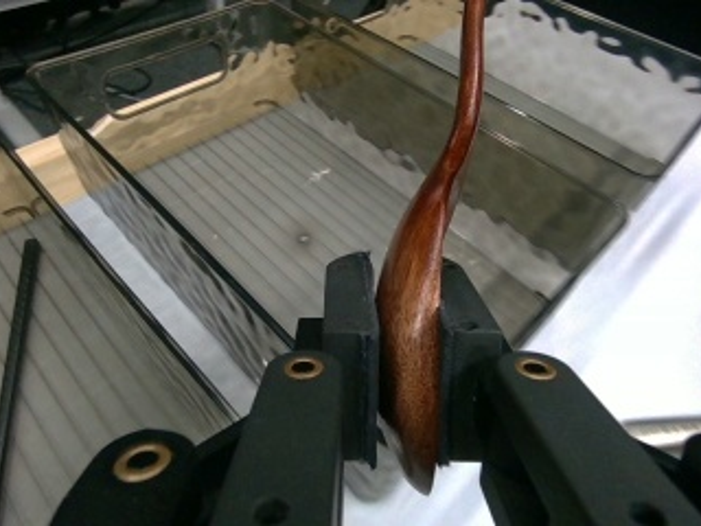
In this image, the depth of the thin black stick at (9, 371) is roughly 0.213 m.
The camera is separated from the wooden spoon at (421, 318) by 0.084 m.
From where the picture was taken, the point at (599, 430) is about 0.059 m away.
Out of the point at (18, 450) and the point at (629, 472), closest to the camera is the point at (629, 472).
Looking at the point at (117, 338) and the point at (301, 86), what sits nearer the lens is the point at (117, 338).
The straight-line distance between the thin black stick at (9, 371) and the point at (301, 86) is 0.247 m.
The camera's distance to the point at (44, 255) comes out to 0.254 m.
